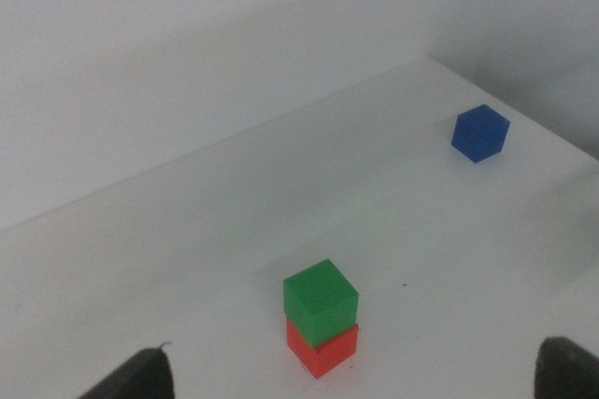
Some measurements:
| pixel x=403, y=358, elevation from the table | 0.0 centimeters |
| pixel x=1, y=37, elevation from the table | 22.9 centimeters |
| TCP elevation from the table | 41.6 centimeters |
